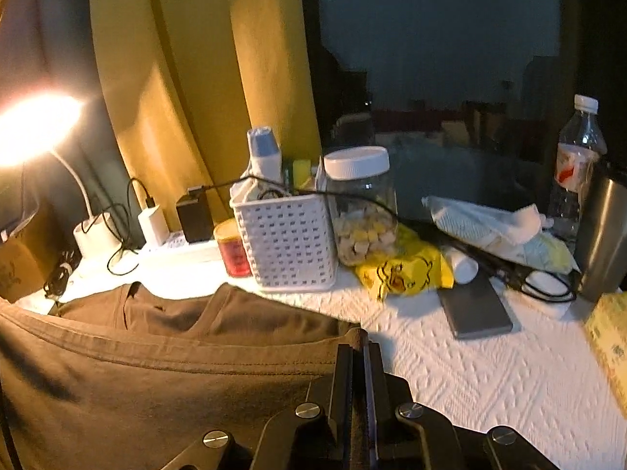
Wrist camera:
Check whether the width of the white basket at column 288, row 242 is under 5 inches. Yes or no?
Yes.
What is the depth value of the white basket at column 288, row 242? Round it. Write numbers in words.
Twelve inches.
